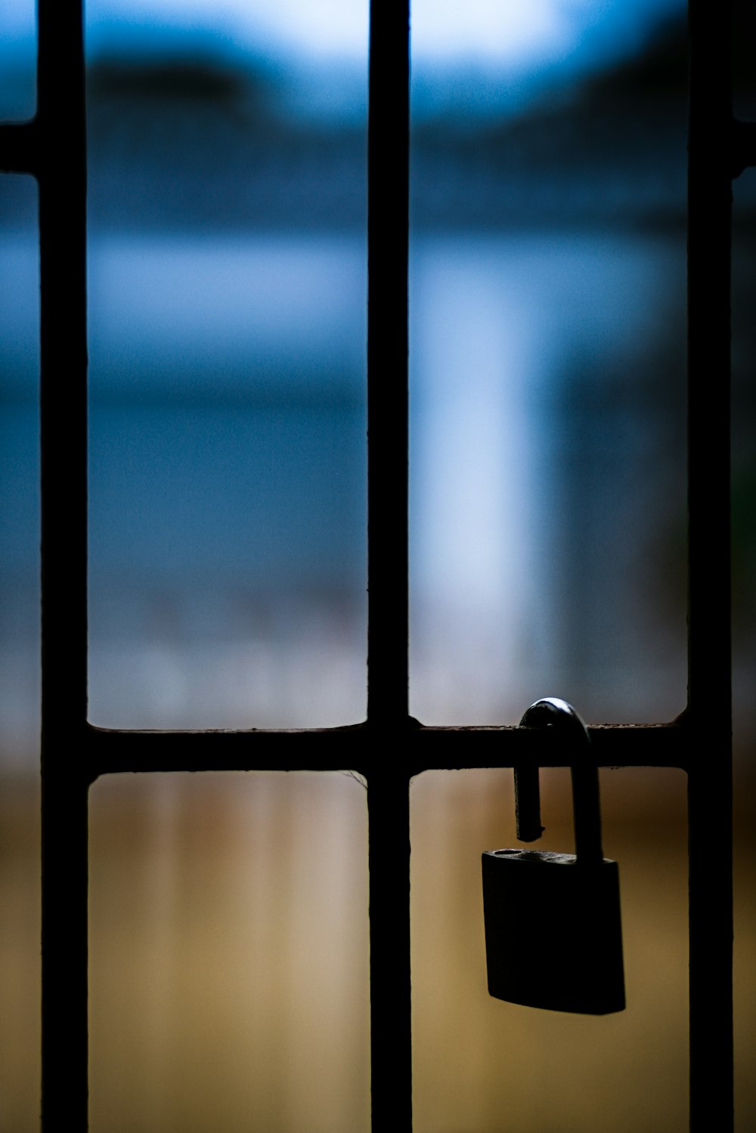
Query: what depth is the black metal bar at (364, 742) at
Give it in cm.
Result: 39 cm, roughly.
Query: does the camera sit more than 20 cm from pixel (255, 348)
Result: yes
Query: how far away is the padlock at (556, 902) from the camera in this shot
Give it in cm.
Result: Looks like 35 cm.
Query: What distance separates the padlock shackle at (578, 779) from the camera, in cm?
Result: Approximately 35 cm.
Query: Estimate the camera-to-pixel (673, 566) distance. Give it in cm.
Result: The camera is 42 cm from pixel (673, 566).
